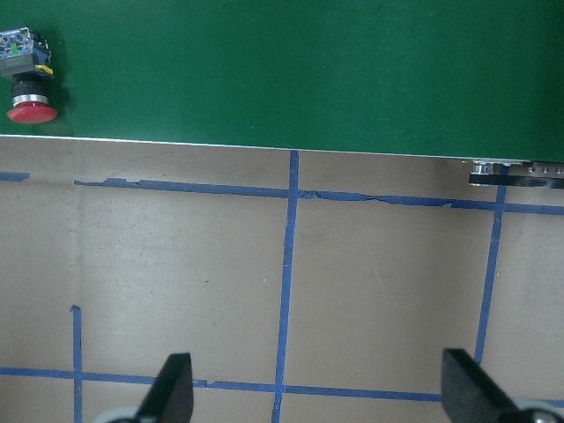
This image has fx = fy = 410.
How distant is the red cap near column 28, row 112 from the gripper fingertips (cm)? 35.2 cm
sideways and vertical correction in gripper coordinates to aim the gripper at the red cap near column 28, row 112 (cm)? 24.3 cm left and 12.3 cm up
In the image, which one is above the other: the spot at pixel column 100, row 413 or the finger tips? the finger tips
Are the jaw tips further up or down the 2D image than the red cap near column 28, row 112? down
